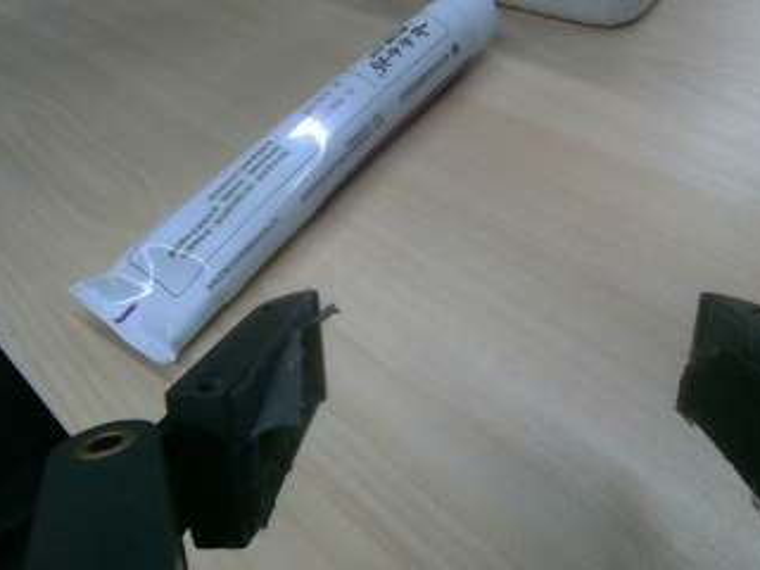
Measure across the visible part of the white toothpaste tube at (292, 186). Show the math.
Real size ≈ 19.2 cm
Edges: (115, 328), (494, 27)
Apparent size = √((494 - 115)² + (328 - 27)²) = 484 px
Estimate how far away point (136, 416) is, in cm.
15.3
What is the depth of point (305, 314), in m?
0.091
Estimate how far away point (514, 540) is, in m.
0.126
